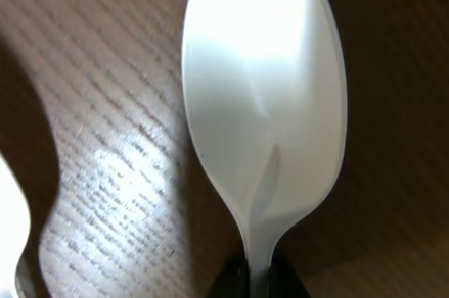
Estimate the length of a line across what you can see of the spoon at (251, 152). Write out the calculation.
True size: about 3.7 cm
Endpoints: (198, 157), (344, 145)
Apparent size = sqrt((344 - 198)^2 + (157 - 145)^2) = 146 px
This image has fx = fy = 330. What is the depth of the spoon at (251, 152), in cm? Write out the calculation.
Depth = focal length * true size / apparent size = 330 * 3.7 / 146 = 8.4 cm
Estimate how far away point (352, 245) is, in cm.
9.4
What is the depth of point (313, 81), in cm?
7.7
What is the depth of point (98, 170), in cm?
8.6
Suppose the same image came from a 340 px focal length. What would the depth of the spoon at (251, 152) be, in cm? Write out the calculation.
Depth = focal length * true size / apparent size = 340 * 3.7 / 146 = 8.6 cm
